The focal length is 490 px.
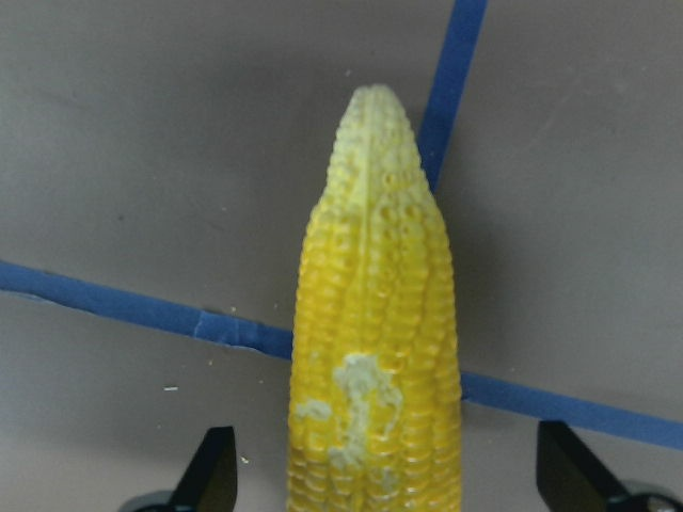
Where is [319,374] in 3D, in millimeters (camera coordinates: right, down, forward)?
(-7, 31, 127)

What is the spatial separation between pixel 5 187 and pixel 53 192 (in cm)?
1.5

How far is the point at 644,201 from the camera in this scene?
166mm

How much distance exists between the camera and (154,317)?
0.546 ft

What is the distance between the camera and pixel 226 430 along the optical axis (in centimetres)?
14.1

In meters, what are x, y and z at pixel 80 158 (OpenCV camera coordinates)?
(-0.085, -0.031, 0.158)

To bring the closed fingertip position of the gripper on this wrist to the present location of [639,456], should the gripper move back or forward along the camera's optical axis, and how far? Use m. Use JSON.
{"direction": "forward", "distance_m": 0.019}

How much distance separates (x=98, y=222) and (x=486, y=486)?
16.4cm

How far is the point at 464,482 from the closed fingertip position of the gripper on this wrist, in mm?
44

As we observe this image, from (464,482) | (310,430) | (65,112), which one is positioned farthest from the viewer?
(464,482)

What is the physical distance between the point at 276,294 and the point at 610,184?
0.386 ft

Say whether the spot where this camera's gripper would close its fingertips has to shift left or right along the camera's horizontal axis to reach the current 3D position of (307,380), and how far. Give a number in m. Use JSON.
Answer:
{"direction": "left", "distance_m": 0.022}

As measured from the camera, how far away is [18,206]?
159 millimetres

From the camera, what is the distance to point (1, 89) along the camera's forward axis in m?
0.154

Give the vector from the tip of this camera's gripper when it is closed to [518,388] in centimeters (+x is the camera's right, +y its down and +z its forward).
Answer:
(4.9, -1.1, 1.4)

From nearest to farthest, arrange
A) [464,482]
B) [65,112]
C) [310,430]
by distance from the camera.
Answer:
1. [310,430]
2. [65,112]
3. [464,482]

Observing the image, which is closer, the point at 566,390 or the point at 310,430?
the point at 310,430

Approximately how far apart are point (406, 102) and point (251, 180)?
0.183 feet

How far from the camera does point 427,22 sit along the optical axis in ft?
0.506

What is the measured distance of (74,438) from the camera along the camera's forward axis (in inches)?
6.74

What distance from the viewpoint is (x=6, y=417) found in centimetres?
16.9

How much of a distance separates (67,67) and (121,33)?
20mm

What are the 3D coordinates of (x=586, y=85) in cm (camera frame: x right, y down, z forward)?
(7.7, -5.5, 15.9)

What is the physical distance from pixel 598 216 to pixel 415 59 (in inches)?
3.16

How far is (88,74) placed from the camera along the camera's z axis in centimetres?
15.4

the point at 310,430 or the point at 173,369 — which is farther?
the point at 173,369
